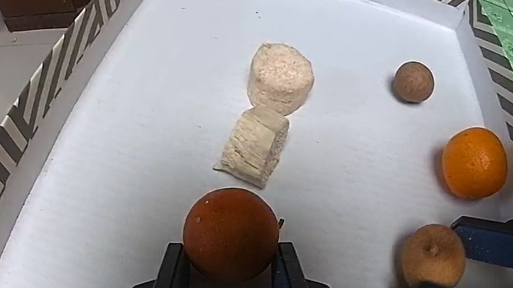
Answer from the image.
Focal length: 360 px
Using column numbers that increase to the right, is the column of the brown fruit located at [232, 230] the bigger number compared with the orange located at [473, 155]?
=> No.
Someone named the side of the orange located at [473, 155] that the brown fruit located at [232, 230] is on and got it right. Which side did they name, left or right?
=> Left.
